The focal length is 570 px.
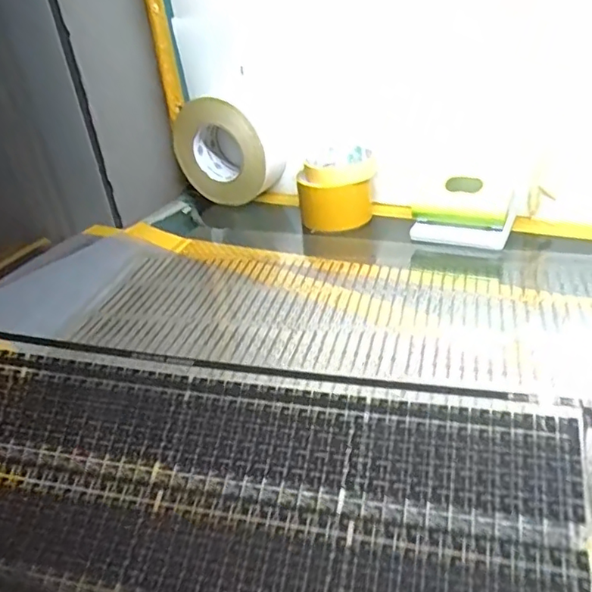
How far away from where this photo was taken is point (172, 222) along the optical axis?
31.69 inches

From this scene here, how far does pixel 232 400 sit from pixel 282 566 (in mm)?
89

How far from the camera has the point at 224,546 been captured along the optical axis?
27.4 centimetres

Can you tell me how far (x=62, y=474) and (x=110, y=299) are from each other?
0.295 m

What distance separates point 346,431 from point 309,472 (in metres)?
0.028

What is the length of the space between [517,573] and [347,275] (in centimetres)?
35.3

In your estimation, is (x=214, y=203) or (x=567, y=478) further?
(x=214, y=203)

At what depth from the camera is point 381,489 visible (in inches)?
10.69

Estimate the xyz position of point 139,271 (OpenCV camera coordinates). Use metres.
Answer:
(-0.174, -0.027, 0.632)

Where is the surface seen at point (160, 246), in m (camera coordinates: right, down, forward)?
(-0.161, -0.059, 0.676)

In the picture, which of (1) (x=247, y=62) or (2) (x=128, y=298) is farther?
(1) (x=247, y=62)

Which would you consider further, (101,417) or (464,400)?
(101,417)

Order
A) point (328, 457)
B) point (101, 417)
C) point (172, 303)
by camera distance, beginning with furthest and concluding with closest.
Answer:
point (172, 303), point (101, 417), point (328, 457)

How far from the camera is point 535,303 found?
0.486 m

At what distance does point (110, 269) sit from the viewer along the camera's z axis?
2.100 feet

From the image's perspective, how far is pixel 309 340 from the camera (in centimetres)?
47.7

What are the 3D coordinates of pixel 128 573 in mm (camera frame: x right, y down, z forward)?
(-82, 135, 277)

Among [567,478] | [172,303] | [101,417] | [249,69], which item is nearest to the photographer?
[567,478]

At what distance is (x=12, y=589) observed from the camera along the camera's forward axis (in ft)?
0.948

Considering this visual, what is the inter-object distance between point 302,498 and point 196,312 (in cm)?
29.2

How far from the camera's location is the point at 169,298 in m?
0.571

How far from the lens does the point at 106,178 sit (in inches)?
41.18

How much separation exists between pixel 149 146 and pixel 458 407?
884 mm
